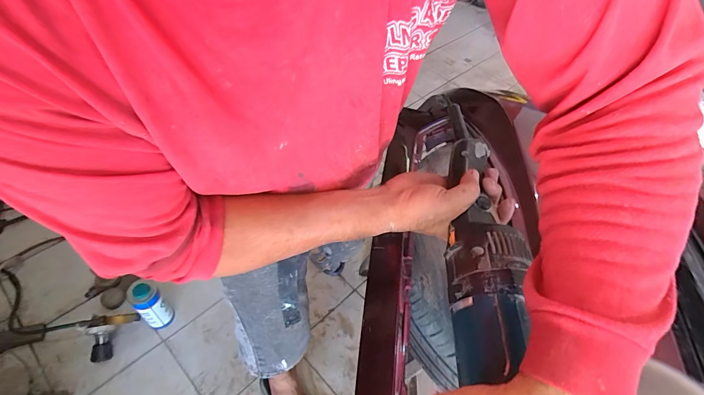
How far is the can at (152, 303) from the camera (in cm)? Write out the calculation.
Opposite edges: (135, 284), (166, 326)
True size: about 16.9 cm
Size in pixels = sqrt((166 - 135)^2 + (326 - 284)^2) = 52 px
Focal length: about 370 px
Distance = focal length * true size / size in pixels = 370 * 16.9 / 52 = 120.2 cm
